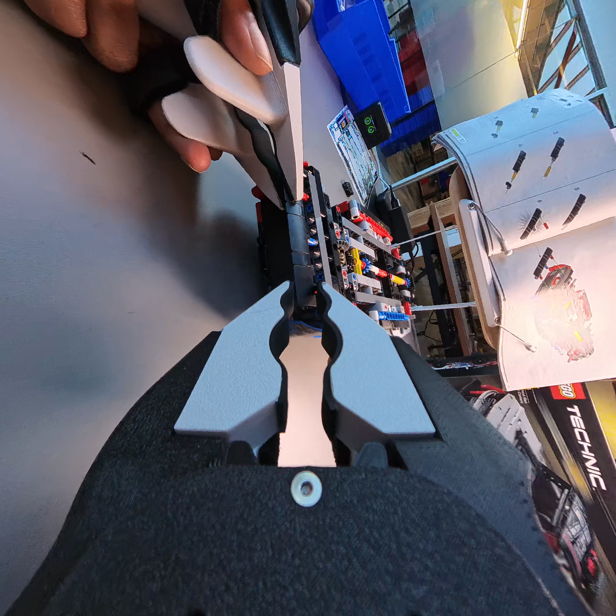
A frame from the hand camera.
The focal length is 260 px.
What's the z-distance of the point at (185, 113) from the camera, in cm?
13.6 cm.

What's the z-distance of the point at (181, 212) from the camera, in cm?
16.3 cm.

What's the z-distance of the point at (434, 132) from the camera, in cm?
423.4 cm.

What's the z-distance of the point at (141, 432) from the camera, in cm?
6.3 cm.

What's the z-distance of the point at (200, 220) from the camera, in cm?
17.4 cm.

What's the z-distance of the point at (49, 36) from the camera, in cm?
12.2 cm.

